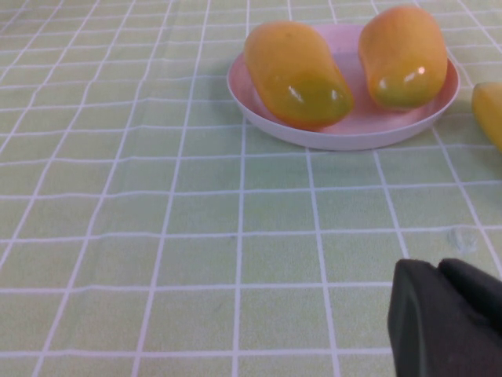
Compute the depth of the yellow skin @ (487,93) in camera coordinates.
Somewhere near 0.346 m.
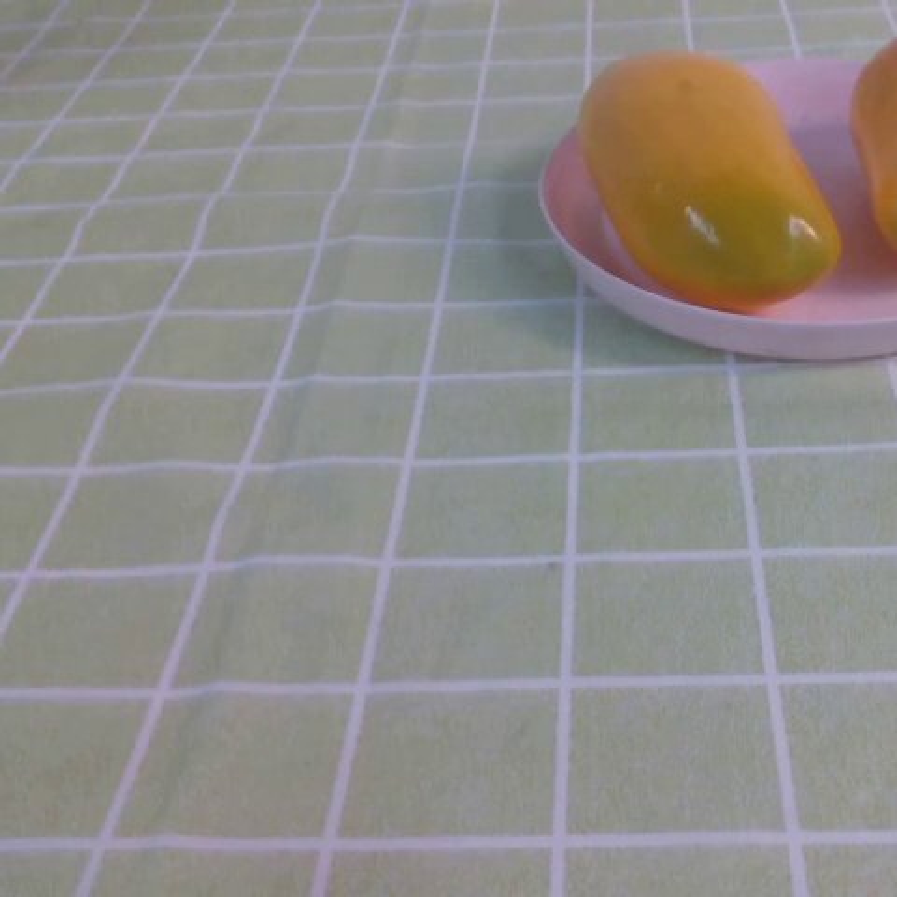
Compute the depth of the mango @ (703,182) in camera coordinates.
Somewhere near 0.338 m.
